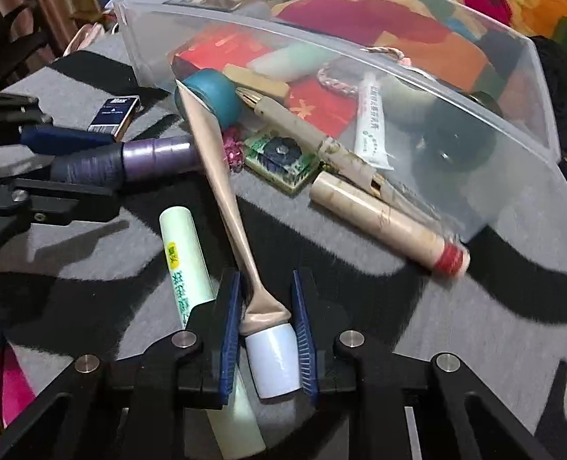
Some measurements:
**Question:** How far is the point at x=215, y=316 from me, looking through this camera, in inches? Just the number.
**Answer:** 3.6

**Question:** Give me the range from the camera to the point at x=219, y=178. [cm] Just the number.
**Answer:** 12.4

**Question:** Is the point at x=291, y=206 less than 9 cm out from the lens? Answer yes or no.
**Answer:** No.

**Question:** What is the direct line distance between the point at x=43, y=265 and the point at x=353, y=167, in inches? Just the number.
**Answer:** 6.6

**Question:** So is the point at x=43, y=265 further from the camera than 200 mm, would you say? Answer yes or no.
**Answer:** No.

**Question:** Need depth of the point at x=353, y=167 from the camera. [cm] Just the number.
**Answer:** 14.6

